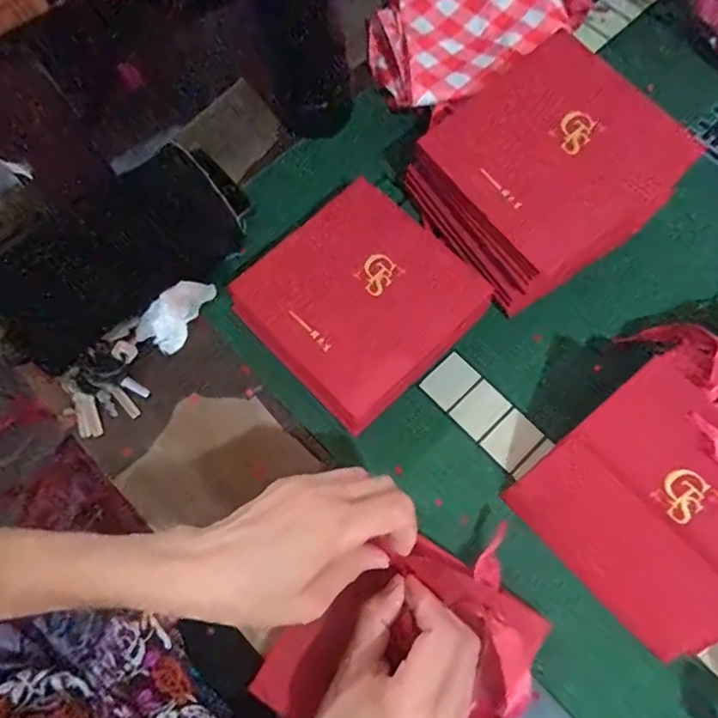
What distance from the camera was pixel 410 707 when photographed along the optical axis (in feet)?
0.908

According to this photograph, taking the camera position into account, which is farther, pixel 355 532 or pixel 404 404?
pixel 404 404

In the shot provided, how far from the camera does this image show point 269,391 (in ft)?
1.359

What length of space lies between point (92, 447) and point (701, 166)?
54.7 cm

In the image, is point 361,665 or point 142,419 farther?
point 142,419

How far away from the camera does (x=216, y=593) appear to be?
0.909 ft

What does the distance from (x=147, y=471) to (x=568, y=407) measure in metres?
0.315

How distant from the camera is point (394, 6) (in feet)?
1.573

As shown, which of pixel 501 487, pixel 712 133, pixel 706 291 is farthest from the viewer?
pixel 712 133

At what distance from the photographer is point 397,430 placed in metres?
0.399

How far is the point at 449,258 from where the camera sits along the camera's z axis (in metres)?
0.397

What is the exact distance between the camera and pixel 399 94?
46.8 centimetres

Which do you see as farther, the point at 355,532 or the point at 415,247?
the point at 415,247

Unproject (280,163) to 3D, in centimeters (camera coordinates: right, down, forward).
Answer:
(-7.3, -18.2, 50.4)

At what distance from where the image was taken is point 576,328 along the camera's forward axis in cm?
42.0

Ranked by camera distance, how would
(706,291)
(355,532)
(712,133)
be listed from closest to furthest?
(355,532) → (706,291) → (712,133)

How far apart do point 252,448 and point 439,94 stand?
12.67 inches

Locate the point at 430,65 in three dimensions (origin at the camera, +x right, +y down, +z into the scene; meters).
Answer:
(0.060, -0.246, 0.455)

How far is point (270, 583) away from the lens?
27.6 centimetres

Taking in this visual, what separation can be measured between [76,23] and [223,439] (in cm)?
29.6

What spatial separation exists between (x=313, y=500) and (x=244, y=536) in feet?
0.132

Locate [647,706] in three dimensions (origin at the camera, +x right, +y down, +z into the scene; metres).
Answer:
(0.183, 0.220, 0.344)

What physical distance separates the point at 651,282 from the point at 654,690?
28.8 centimetres
